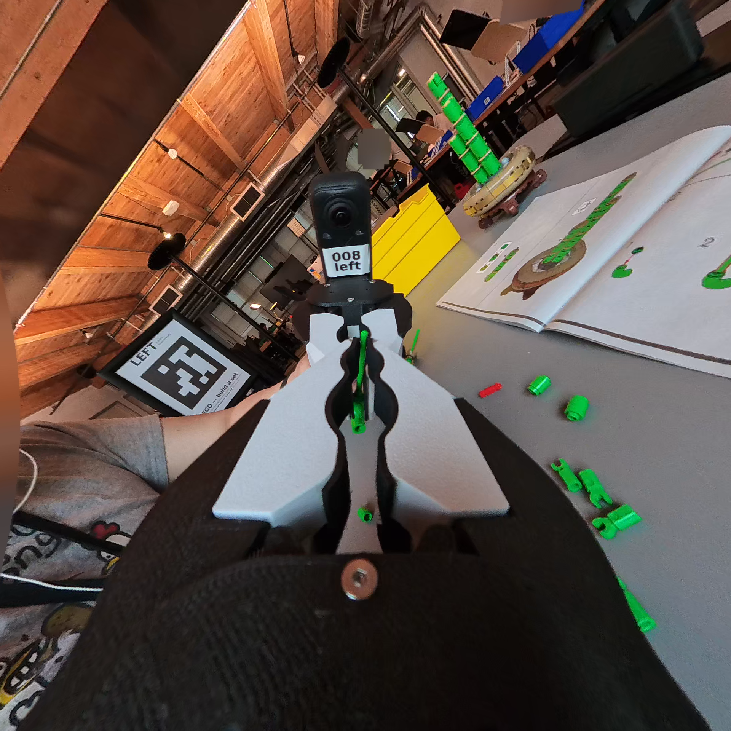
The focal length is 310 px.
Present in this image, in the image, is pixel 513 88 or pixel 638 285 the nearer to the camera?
pixel 638 285

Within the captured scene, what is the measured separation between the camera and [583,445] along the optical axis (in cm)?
13.9

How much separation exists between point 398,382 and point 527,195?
439 millimetres

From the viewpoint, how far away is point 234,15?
2.155 metres

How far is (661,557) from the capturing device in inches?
3.85

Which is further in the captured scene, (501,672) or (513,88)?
(513,88)

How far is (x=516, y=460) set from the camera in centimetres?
7.5

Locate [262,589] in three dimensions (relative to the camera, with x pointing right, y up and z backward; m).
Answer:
(-0.016, -0.036, -0.049)

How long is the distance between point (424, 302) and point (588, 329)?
0.922ft

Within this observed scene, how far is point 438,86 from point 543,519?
489 mm

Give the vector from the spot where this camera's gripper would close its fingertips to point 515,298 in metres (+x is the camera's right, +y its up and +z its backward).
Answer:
(0.128, 0.043, -0.104)

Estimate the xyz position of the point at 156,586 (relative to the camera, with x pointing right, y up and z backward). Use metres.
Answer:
(-0.036, -0.038, -0.053)

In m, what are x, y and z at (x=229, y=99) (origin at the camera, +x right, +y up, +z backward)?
(-2.043, 3.974, -4.590)

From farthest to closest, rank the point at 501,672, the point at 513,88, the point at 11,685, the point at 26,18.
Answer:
the point at 26,18 → the point at 513,88 → the point at 11,685 → the point at 501,672

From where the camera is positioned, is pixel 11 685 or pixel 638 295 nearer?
pixel 638 295

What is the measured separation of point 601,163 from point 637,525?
1.191 feet

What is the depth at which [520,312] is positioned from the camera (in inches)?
9.29

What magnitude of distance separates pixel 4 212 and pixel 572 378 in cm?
372.4

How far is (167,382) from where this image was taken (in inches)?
32.39

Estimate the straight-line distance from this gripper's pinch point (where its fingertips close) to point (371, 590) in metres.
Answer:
0.114

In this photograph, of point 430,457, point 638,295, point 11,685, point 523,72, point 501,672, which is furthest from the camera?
point 523,72

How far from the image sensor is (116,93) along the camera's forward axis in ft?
7.162

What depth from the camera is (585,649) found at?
0.140ft

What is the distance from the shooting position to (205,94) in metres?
4.125

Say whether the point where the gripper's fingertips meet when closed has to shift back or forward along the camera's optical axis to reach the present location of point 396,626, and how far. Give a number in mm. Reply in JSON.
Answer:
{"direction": "back", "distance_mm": 108}

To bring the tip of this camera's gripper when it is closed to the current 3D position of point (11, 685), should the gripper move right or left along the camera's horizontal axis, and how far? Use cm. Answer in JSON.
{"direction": "left", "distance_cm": 21.9}
